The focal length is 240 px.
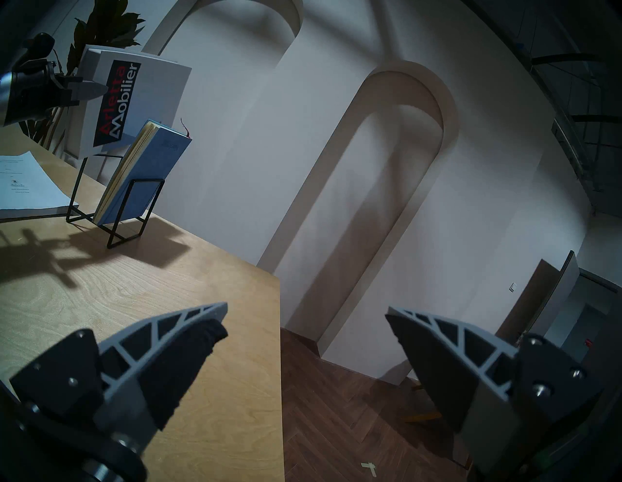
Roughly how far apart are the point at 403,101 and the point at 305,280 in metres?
1.536

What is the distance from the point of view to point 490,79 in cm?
146.2

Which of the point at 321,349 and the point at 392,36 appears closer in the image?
the point at 392,36

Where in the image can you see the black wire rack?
(125,203)

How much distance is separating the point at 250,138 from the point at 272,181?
0.283 m

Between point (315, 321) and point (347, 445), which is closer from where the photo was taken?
point (347, 445)

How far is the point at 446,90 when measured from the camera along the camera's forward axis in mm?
1472

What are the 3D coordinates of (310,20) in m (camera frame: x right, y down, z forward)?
(0.016, -1.343, 1.237)

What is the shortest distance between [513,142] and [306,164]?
1693 millimetres

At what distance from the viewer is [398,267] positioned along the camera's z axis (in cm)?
170.6

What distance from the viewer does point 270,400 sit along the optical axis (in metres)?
0.306

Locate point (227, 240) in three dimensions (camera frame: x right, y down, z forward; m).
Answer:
(-0.508, 0.002, 1.489)

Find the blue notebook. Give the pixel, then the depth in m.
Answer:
(145,171), 0.394 m

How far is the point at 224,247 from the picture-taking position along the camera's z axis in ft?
4.912

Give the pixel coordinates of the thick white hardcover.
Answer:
(134, 97)

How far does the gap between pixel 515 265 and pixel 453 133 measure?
161.3 centimetres

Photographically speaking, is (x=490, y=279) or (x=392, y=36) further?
(x=490, y=279)

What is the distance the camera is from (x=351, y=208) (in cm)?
175.5

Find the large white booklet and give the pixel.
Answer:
(26,189)

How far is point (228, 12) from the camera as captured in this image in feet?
4.291

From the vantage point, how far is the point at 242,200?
4.744 ft
